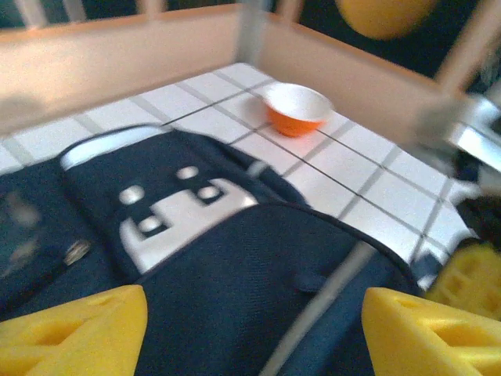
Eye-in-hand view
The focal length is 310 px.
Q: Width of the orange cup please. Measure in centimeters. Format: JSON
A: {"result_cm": 11.0}
